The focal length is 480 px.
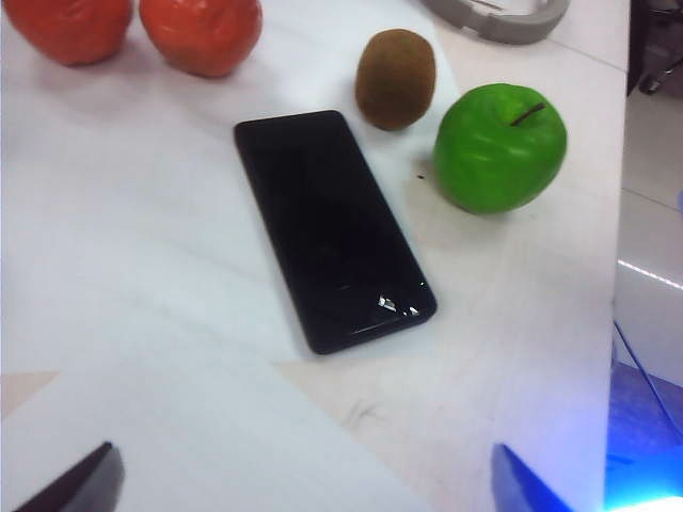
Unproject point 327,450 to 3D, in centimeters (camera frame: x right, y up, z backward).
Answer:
(-1.2, -9.7, -24.4)

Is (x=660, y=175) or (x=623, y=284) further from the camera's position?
(x=660, y=175)

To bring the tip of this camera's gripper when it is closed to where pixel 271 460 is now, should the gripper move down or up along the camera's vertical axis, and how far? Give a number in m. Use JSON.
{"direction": "down", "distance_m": 0.061}

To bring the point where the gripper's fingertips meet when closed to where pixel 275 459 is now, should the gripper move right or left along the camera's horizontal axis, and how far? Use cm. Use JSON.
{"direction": "left", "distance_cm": 2.7}

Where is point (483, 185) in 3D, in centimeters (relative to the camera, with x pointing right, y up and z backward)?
(8.2, 4.5, -29.9)

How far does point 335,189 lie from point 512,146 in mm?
111

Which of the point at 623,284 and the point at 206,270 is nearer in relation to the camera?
the point at 206,270

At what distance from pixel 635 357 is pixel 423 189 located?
3.829 ft

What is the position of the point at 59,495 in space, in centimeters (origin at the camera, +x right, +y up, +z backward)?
(-4.7, -3.8, -7.7)

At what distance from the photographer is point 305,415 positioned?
250 millimetres

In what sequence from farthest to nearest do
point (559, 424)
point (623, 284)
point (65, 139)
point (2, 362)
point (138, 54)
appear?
1. point (623, 284)
2. point (138, 54)
3. point (65, 139)
4. point (559, 424)
5. point (2, 362)

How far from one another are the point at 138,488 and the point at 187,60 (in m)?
0.254

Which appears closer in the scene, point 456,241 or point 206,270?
point 206,270

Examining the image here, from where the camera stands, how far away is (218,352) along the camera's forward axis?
25.6 centimetres

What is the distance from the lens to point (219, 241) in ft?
0.948

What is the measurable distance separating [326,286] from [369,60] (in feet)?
0.536

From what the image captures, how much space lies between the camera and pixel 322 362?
266 mm

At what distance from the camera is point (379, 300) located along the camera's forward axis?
0.921ft

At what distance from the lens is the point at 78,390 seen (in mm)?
234

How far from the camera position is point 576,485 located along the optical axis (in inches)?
10.27

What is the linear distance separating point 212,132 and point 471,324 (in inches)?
8.32

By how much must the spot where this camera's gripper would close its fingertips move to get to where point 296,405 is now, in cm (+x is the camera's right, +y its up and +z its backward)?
(-1.9, -3.9, -15.6)

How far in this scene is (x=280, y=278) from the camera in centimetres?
28.5

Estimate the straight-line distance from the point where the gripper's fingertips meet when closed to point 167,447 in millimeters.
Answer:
164

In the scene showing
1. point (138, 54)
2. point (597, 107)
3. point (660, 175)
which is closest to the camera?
point (138, 54)

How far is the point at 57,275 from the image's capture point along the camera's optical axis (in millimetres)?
259

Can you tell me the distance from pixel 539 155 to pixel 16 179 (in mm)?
306
